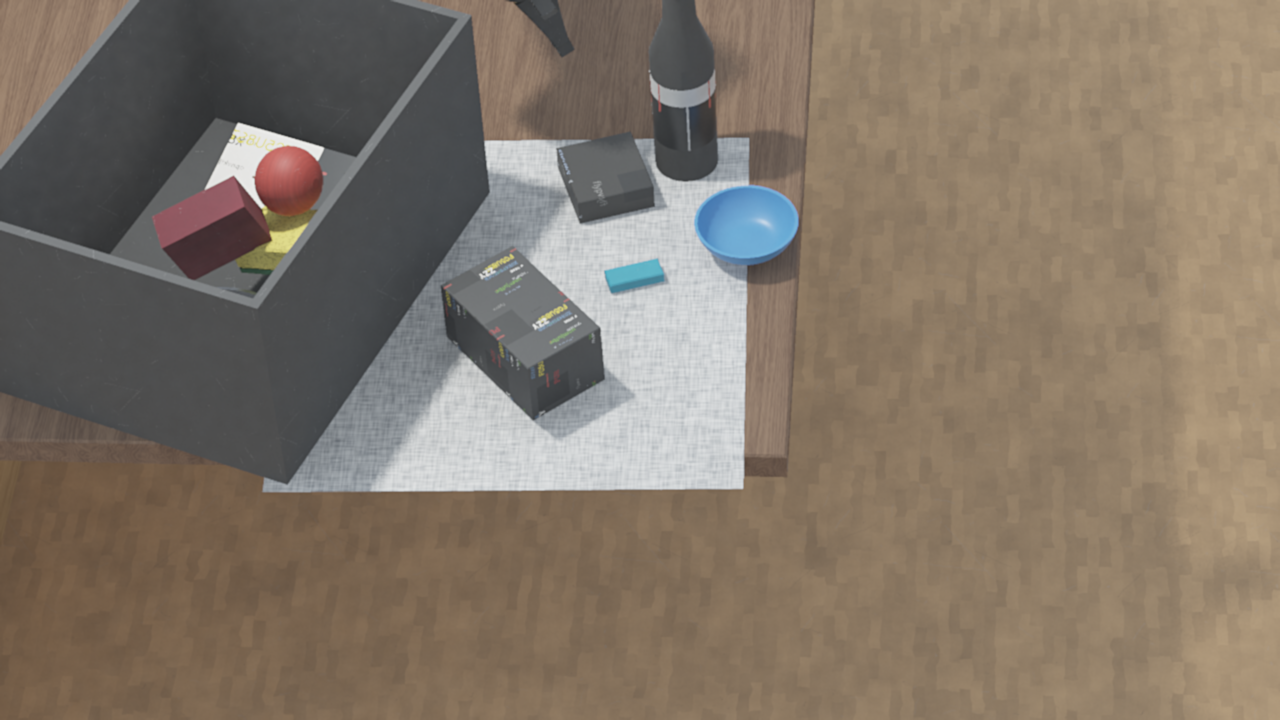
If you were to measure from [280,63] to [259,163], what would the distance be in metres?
0.176

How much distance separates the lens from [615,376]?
3.330 m

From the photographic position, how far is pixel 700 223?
11.249 ft

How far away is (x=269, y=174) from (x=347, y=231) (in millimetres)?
144

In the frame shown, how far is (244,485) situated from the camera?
4167 millimetres

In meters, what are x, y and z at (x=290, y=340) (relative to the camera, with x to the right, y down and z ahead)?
(-0.299, -0.017, 3.178)

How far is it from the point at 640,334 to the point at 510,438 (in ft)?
0.552

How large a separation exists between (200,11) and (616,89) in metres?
0.409

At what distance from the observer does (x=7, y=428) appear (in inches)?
130.76

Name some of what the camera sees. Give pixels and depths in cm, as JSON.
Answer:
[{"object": "bowl", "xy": [746, 224], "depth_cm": 345.2}, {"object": "block", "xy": [212, 228], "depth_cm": 331.3}]

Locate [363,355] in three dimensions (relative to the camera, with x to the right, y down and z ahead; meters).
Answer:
(-0.248, -0.004, 3.333)

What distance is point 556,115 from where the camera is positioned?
357.4 cm

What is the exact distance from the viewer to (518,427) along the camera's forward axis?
3.293 m

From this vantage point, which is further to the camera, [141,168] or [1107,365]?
[1107,365]

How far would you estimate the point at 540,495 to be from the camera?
13.568 ft

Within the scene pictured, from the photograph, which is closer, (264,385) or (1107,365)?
(264,385)

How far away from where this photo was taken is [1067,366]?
4235 mm

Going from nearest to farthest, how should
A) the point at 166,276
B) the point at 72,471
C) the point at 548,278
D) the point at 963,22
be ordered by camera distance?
1. the point at 166,276
2. the point at 548,278
3. the point at 72,471
4. the point at 963,22
